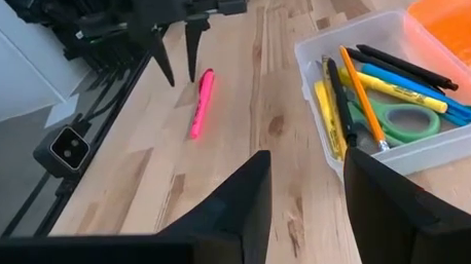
The highlighter located at (201,104) or the scissors located at (398,120): which one is nearer the fingertips?
=> The scissors
Robot, is the box located at (399,88) under 10 centimeters from your finger tips? Write 1 for yes and 0 for no.
=> 0
